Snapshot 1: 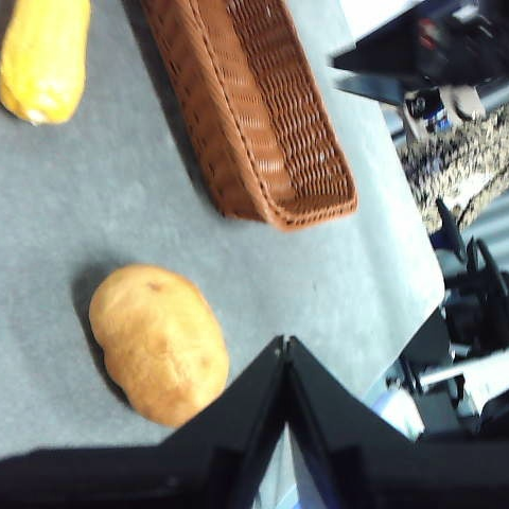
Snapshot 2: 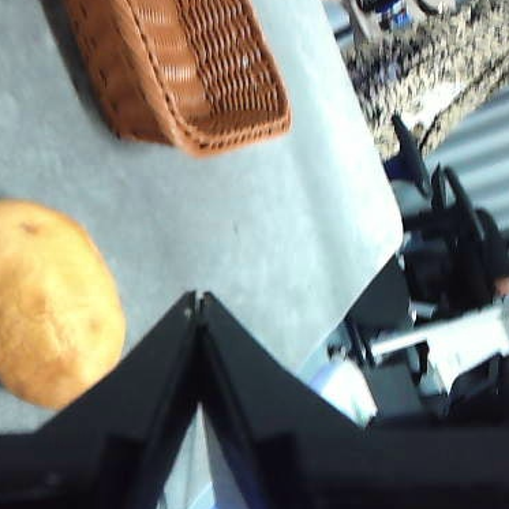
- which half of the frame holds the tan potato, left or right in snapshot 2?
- Left.
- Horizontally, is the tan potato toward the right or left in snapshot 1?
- Left.
